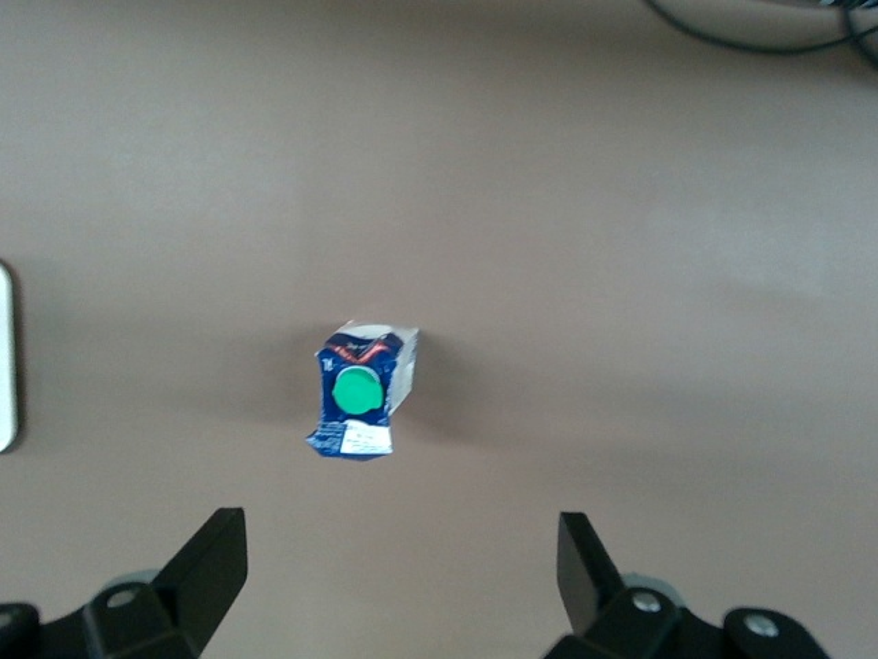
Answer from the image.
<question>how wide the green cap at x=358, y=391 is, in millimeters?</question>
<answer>Around 35 millimeters, I'd say.</answer>
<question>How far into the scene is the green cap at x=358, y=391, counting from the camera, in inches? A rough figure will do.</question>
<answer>I'd estimate 15 inches.</answer>
